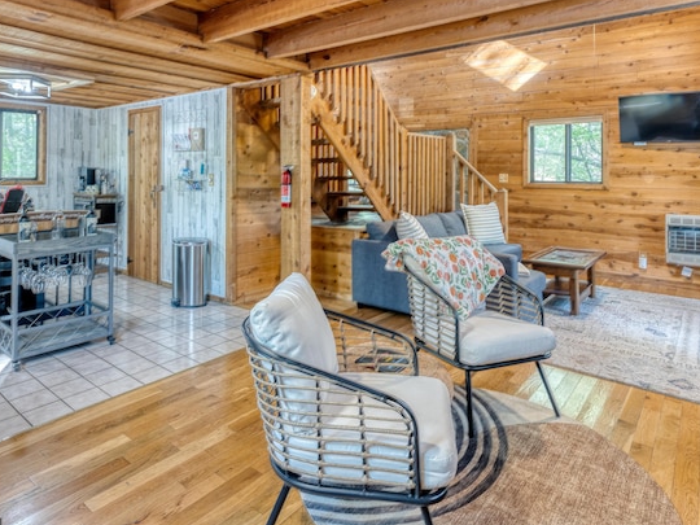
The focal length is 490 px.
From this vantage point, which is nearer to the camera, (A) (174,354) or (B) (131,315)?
(A) (174,354)

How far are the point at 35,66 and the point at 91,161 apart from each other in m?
2.76

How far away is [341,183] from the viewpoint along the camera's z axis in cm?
652

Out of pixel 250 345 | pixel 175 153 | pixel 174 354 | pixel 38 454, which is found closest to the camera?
pixel 250 345

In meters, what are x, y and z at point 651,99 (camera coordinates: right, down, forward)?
(3.54, -1.92, 5.90)

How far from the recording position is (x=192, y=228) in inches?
213

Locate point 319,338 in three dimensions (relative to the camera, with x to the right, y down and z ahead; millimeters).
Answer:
(-106, 264, 1687)

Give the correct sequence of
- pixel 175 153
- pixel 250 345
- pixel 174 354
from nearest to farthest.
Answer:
1. pixel 250 345
2. pixel 174 354
3. pixel 175 153

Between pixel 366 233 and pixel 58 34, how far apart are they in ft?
10.1

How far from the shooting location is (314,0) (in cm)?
292

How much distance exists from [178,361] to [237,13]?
7.95ft

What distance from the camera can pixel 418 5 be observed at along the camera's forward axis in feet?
10.5

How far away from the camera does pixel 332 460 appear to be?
1.47m

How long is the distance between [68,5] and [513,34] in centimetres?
280

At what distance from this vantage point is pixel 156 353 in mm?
3554

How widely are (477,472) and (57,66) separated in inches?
176

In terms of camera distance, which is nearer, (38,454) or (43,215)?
(38,454)

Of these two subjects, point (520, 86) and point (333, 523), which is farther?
point (520, 86)

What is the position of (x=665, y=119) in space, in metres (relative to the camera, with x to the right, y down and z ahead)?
(3.67, -1.66, 5.84)

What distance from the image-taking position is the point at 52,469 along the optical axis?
208 centimetres

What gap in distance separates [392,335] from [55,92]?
5.32 meters

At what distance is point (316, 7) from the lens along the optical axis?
115 inches

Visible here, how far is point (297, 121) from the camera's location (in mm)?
4395
